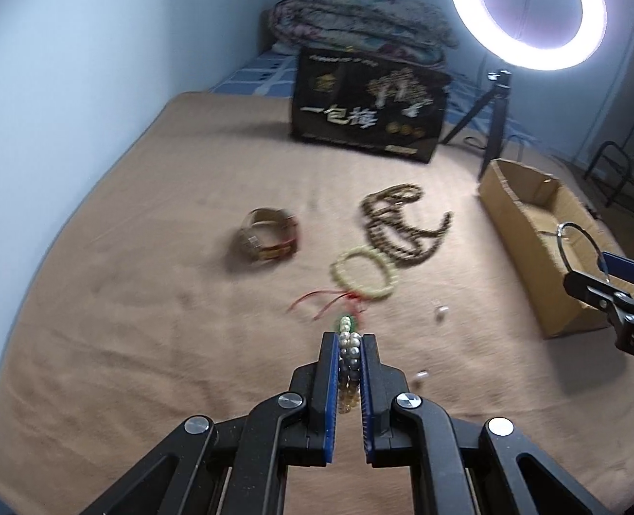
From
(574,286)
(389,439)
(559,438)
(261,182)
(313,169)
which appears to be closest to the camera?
(389,439)

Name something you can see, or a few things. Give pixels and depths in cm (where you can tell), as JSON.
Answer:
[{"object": "black gift bag", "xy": [370, 101], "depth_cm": 40.2}, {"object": "pearl bead strand", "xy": [349, 344]}]

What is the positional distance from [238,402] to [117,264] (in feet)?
0.630

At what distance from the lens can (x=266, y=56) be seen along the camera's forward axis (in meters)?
0.954

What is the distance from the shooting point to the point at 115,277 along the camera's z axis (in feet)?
0.831

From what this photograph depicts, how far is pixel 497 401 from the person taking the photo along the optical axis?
20.2 centimetres

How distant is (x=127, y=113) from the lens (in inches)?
15.22

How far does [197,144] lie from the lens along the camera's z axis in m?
0.421

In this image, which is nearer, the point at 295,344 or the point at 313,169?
the point at 295,344

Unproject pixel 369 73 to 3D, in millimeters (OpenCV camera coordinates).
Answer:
(70, -271, 376)

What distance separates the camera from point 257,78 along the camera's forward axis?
741 mm

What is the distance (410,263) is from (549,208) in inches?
12.98

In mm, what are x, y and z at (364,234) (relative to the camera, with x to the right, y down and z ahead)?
(51, -24, 319)

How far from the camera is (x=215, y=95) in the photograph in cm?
54.6

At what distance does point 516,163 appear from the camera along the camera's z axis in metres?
0.362

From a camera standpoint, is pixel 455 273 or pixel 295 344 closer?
pixel 295 344

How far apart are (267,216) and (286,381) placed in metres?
0.168

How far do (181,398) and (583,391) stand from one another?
0.388 metres
